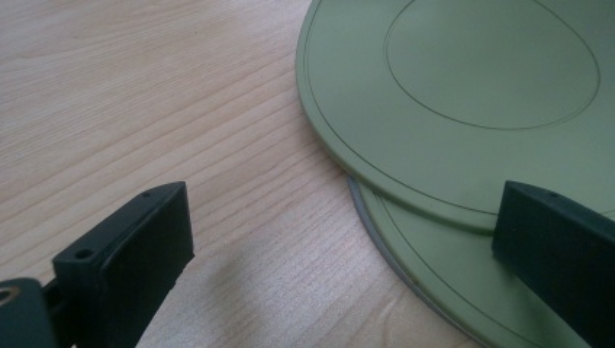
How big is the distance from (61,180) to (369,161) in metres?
0.133

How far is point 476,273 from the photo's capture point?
93 millimetres

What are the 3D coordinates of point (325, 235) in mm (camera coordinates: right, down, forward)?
(7, 23, 117)

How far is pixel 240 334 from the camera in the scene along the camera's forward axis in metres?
0.102

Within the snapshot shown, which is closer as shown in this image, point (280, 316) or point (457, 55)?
point (280, 316)

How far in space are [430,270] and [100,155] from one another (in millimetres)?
146

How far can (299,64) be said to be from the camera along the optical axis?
0.426 ft

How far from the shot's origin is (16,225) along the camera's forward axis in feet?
0.419

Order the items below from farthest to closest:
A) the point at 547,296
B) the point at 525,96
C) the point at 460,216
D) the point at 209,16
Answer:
the point at 209,16
the point at 525,96
the point at 460,216
the point at 547,296

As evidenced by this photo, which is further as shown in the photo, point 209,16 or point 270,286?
point 209,16

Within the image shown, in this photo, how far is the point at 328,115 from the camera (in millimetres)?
123

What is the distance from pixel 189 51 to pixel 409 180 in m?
0.144

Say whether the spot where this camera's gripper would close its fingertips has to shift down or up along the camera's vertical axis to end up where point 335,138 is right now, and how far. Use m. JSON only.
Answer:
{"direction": "up", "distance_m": 0.021}

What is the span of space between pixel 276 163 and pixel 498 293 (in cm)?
9.1

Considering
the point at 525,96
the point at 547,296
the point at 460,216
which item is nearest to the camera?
the point at 547,296

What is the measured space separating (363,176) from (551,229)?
0.055 meters

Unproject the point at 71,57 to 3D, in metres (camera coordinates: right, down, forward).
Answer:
(-0.139, -0.069, 0.184)

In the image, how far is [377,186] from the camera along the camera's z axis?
10.8 cm

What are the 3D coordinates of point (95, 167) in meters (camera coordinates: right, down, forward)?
(-0.096, -0.003, 0.140)

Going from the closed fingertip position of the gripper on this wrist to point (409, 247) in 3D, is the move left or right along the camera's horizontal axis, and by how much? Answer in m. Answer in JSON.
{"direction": "right", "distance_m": 0.023}

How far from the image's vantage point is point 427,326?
3.88 inches

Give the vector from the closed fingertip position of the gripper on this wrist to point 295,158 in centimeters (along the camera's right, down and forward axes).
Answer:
(-1.5, -1.4, 2.2)

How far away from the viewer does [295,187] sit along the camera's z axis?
12.8 centimetres

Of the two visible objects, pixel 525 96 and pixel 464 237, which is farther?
pixel 525 96

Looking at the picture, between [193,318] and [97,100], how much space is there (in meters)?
0.126

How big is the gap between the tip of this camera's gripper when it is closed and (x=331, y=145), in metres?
0.018

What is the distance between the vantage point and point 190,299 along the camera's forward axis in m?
0.108
